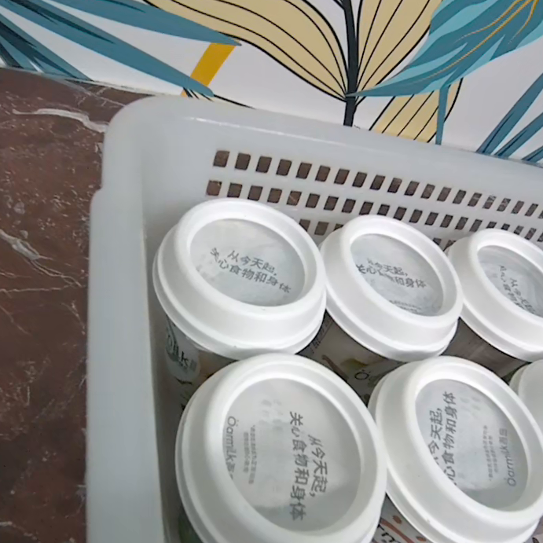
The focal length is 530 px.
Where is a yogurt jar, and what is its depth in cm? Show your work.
Position in the image: (279, 442)
Edge pixels: (176, 472), (385, 472)
Size in pixels = 385 - 176 = 209 px
Actual size ≈ 6.8 cm
Distance from the camera = focal length · actual size / size in pixels = 530 · 6.8 / 209 = 17.2 cm
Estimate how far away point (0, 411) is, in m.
0.235
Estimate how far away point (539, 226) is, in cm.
31.5
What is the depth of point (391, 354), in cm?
22.8
